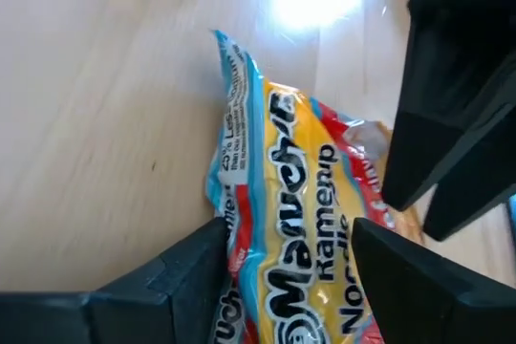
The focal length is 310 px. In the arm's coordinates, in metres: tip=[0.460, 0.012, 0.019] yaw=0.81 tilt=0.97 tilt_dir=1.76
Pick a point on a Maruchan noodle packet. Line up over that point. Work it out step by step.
Maruchan noodle packet: pixel (293, 182)
Spot straight below the gripper: (288, 229)
Error right in the image ~ -0.006 m
Error up in the image ~ 0.014 m
Image right, in the arm's axes = (cos(yaw), sin(yaw)) = (cos(0.81), sin(0.81)) = (0.689, 0.724)
Image up, in the arm's axes = (-sin(yaw), cos(yaw)) = (-0.724, 0.689)
Move = error right * image right + error up * image up = -0.006 * (0.689, 0.724) + 0.014 * (-0.724, 0.689) = (-0.014, 0.005) m
Goal = tip + move = (0.460, 0.012) + (-0.014, 0.005) = (0.446, 0.017) m
Distance to move = sqrt((-0.014)**2 + 0.005**2) = 0.015 m
Lined up already (within 0.02 m)? 0.015 < 0.02, so yes
